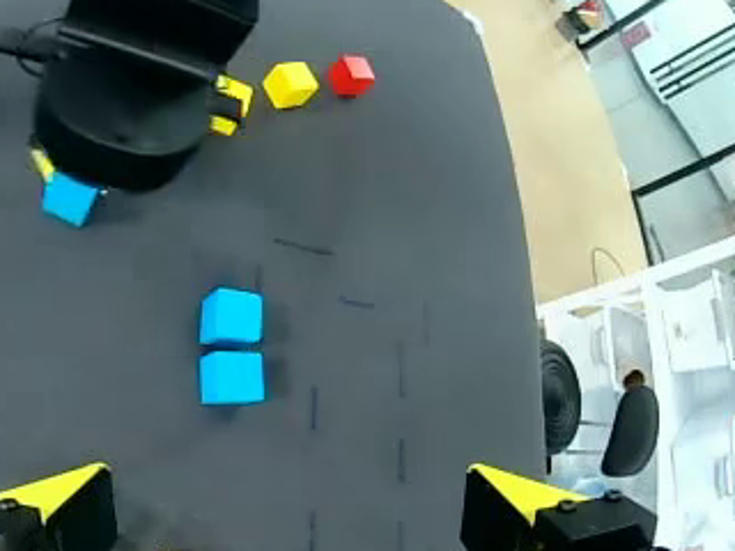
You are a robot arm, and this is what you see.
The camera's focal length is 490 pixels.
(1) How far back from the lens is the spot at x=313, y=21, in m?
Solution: 0.475
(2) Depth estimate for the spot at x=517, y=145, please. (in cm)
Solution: 233.0
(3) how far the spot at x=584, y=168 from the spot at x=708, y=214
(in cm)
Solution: 108.6
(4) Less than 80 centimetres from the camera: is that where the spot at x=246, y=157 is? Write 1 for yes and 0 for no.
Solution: 1
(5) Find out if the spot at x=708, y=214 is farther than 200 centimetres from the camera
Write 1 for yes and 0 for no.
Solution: 1
